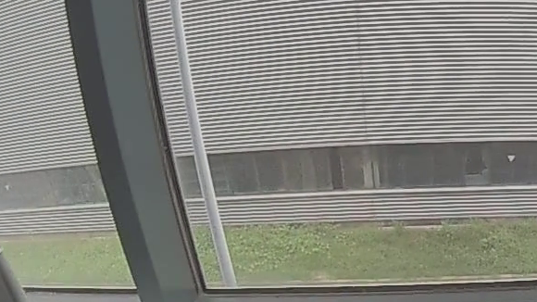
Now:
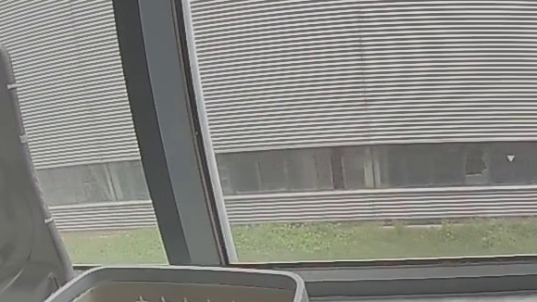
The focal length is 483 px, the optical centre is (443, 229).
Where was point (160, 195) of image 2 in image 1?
[122, 210]
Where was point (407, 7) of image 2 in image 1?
[396, 6]
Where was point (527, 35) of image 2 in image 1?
[531, 37]
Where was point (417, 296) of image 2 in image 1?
out of view
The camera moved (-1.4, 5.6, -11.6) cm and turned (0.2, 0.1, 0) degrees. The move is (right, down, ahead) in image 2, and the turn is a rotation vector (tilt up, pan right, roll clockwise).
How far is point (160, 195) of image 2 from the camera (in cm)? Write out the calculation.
Same point in image 1: (122, 210)
Lens distortion: too large to triangulate
Estimated depth ≈ 99.1 cm
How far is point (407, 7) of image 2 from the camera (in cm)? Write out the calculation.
Same point in image 1: (396, 6)
Lens distortion: too large to triangulate
Estimated depth ≈ 99.8 cm
